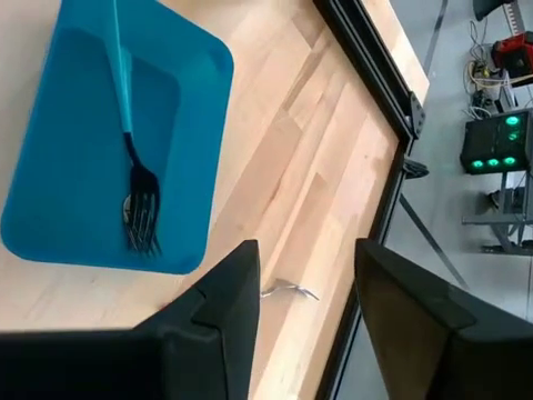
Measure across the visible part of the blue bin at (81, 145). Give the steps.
Real size ≈ 13.5 cm
Edges: (30, 120), (220, 150)
Apparent size = sqrt((220 - 30)^2 + (150 - 120)^2) = 192 px
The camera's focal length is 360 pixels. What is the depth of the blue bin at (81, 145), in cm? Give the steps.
Depth = focal length * real size / apparent size = 360 * 13.5 / 192 = 25.3 cm
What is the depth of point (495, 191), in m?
3.694
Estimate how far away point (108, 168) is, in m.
0.284
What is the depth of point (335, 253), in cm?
48.0
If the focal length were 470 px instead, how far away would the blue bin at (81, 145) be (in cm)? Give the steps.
Depth = focal length * real size / apparent size = 470 * 13.5 / 192 = 33.0 cm
